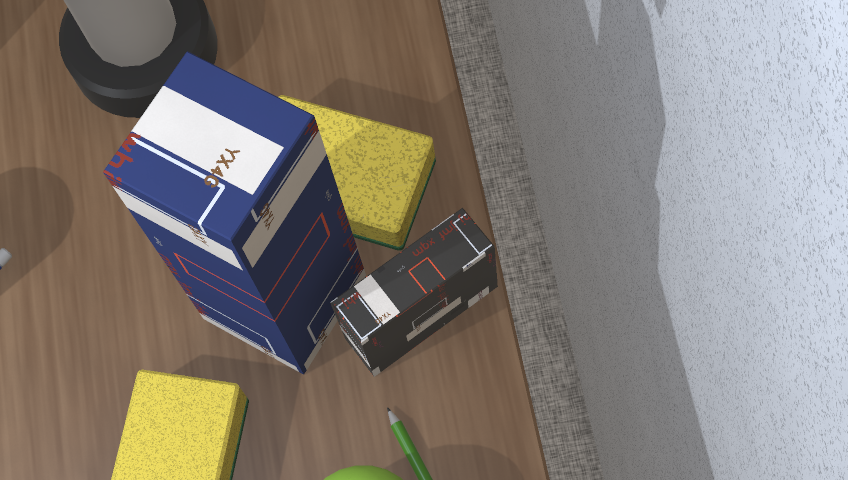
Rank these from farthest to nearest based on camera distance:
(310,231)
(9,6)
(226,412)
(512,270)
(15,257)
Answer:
1. (512,270)
2. (9,6)
3. (15,257)
4. (226,412)
5. (310,231)

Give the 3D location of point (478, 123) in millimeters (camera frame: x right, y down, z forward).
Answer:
(68, -145, 1823)

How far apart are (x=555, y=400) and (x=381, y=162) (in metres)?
0.869

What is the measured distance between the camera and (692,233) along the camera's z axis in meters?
0.807

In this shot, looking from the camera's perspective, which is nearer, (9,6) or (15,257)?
(15,257)

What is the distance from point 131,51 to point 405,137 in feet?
0.573

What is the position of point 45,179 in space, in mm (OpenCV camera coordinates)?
(-237, -38, 919)

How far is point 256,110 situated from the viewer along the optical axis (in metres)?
0.679

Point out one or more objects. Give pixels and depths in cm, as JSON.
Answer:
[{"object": "box", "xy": [417, 292], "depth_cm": 80.0}]

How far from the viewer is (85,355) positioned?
34.42 inches

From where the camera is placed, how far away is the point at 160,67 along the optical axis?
2.958ft

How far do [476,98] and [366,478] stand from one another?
1104 millimetres

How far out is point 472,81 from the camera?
1845mm

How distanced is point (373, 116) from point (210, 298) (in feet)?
0.585

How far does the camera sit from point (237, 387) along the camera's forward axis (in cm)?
82.7

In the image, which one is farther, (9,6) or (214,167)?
(9,6)

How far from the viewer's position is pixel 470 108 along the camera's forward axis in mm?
1831

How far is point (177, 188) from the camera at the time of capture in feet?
2.189
